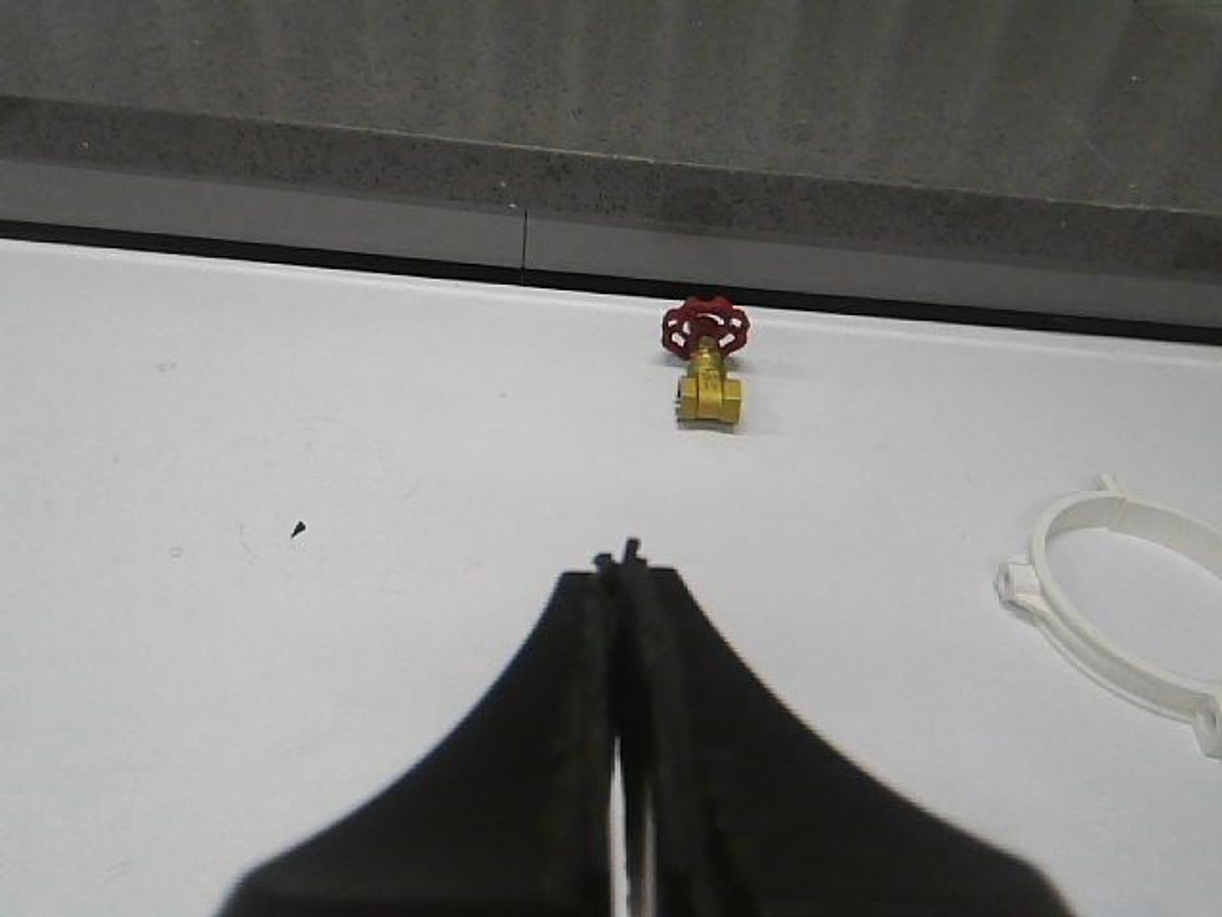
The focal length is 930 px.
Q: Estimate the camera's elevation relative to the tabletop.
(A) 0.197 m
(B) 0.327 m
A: (B) 0.327 m
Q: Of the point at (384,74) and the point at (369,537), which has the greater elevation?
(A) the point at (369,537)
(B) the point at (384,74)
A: (B) the point at (384,74)
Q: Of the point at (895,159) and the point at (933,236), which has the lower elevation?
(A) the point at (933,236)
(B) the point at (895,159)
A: (A) the point at (933,236)
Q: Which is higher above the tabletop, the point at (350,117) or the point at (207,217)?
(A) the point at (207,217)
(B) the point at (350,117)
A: (B) the point at (350,117)
